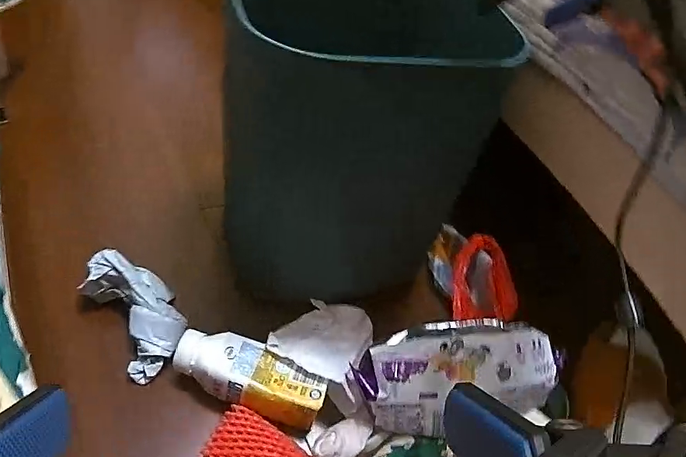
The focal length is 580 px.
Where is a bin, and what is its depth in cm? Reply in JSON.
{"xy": [343, 137], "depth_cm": 39.2}
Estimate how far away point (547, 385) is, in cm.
41.7
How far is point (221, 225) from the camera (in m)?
0.63
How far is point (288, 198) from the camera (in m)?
0.45
